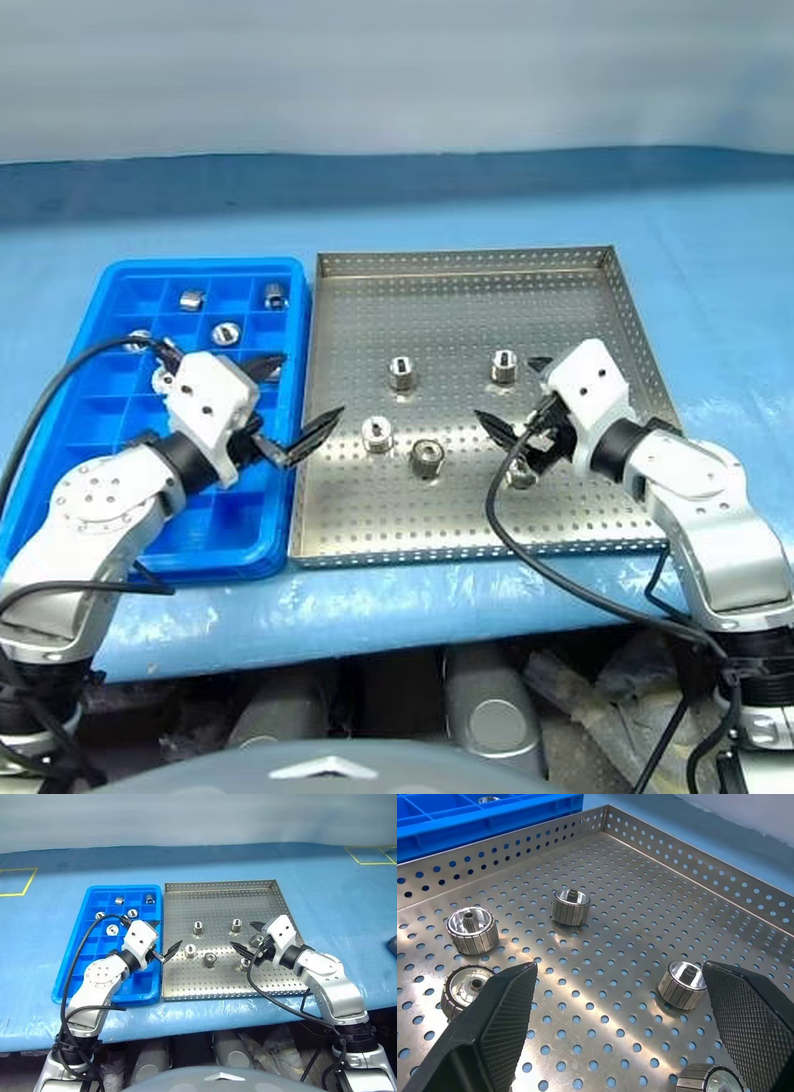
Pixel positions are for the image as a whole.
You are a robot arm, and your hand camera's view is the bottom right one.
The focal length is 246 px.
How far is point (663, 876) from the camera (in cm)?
35.8
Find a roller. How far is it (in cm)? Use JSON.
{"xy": [682, 983], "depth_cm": 19.8}
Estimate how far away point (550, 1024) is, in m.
0.188
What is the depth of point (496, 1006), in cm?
6.7
